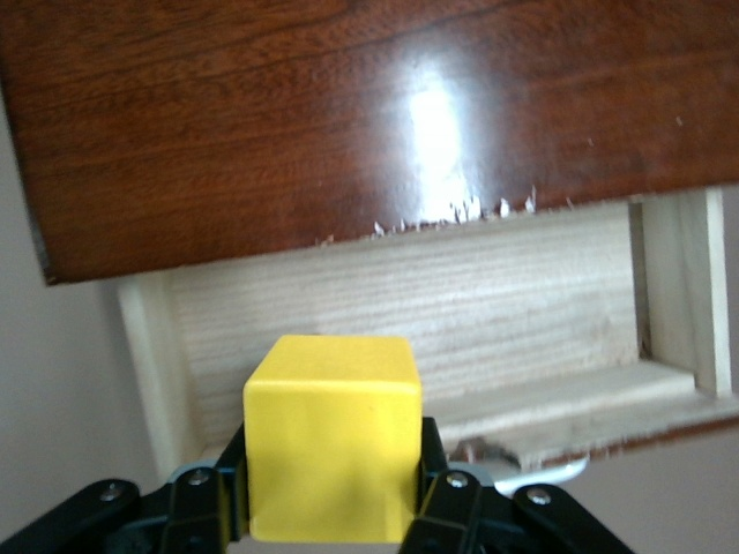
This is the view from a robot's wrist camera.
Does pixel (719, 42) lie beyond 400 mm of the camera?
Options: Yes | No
No
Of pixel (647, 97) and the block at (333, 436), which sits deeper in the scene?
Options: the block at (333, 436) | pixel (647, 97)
pixel (647, 97)
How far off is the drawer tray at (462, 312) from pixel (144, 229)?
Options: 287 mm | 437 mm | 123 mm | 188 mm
188 mm
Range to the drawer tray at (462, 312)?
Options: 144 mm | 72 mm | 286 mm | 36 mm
286 mm
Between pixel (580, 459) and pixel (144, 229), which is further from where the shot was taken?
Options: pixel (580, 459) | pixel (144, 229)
pixel (580, 459)
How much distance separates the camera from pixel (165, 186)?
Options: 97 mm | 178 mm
178 mm
